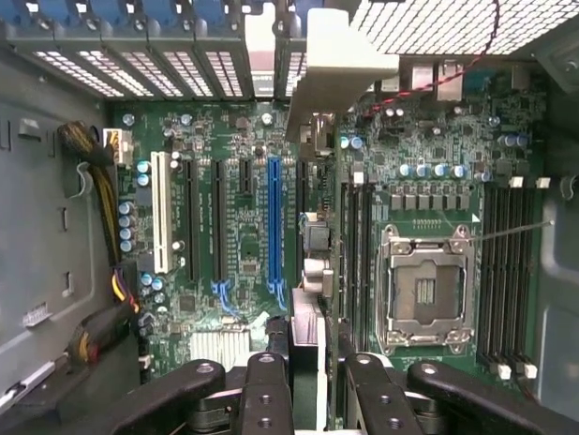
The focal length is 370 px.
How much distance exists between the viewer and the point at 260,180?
0.27 meters

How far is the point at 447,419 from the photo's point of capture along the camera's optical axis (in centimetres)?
9.6

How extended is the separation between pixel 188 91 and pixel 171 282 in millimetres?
138

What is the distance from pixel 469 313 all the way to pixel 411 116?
0.16 meters

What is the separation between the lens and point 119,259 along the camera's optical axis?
270 millimetres

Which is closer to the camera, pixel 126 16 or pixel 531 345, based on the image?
pixel 126 16

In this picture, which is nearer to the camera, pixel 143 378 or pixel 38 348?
pixel 38 348

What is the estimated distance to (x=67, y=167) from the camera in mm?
219

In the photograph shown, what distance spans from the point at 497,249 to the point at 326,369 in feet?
0.72

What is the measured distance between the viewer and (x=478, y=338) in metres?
0.29

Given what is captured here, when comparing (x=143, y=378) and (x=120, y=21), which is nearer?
(x=120, y=21)

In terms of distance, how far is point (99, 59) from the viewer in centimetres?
18.2

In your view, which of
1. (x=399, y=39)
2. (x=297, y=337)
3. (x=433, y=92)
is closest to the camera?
(x=297, y=337)

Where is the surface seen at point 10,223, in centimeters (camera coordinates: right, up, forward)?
(-13.1, -0.3, 17.0)

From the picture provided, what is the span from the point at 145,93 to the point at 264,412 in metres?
0.23

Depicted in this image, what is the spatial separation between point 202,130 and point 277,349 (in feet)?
0.63

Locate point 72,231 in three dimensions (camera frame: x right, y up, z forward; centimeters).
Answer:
(-13.4, -0.8, 22.4)

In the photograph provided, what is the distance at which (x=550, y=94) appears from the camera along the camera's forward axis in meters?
0.28

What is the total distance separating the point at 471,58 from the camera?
24.1cm

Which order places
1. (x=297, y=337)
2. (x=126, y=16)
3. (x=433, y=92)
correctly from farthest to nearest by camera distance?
(x=433, y=92) → (x=126, y=16) → (x=297, y=337)

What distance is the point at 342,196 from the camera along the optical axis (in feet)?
0.90

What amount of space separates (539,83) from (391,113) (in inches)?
4.64

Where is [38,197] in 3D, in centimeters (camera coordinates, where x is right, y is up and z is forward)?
(-13.2, 1.1, 19.2)
